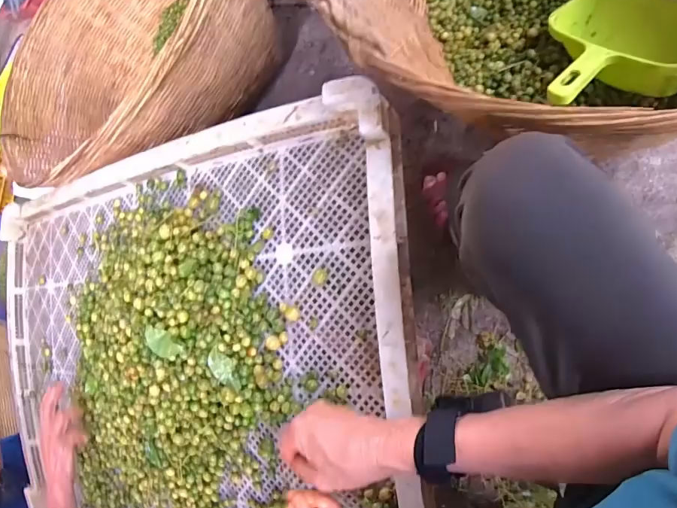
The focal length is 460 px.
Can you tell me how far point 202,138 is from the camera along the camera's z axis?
21.14 inches

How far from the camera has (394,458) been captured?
1.021 feet

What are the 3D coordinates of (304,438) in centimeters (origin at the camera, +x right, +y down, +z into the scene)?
(-3.3, 14.5, 35.1)

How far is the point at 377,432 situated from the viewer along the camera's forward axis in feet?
1.080

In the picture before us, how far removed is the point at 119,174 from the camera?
2.005ft

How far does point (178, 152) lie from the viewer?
556mm

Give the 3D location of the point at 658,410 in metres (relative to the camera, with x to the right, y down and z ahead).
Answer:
(0.187, 0.099, 0.220)

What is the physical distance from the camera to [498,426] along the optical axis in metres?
0.284

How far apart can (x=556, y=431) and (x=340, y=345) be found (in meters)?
0.252

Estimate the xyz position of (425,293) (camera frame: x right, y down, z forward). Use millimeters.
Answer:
(143, 66, 758)

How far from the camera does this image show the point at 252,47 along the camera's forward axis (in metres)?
0.743

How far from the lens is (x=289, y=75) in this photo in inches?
36.31

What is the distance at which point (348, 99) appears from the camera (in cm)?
42.3
